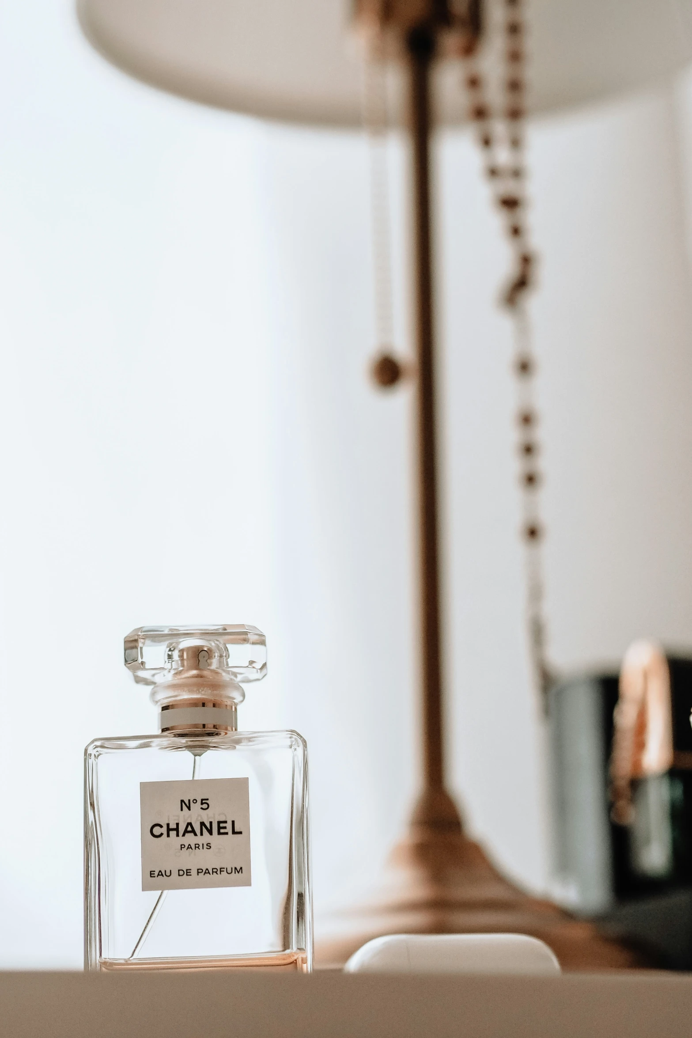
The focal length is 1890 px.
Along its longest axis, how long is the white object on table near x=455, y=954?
54 millimetres
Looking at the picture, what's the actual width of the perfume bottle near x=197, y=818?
64 millimetres
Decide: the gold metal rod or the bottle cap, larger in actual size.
The gold metal rod
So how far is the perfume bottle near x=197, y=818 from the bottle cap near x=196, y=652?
48 millimetres
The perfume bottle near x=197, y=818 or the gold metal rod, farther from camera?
The gold metal rod
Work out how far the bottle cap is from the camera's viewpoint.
551 millimetres
